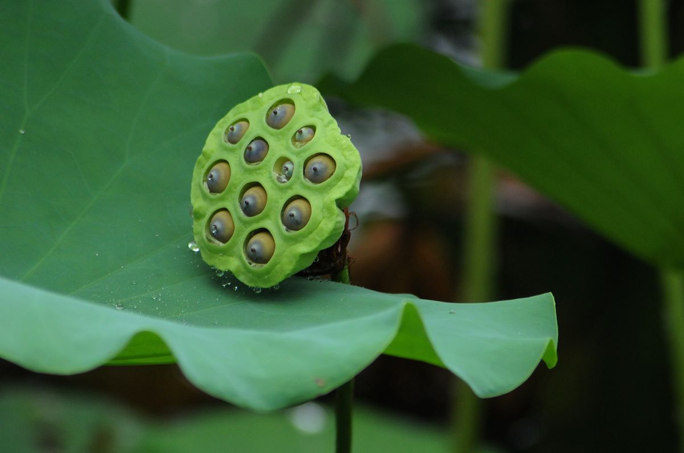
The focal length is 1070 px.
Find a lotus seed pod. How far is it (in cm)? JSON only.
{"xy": [273, 186], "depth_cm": 47.0}
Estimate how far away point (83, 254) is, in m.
0.51
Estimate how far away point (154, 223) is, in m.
0.53
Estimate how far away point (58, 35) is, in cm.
56.4
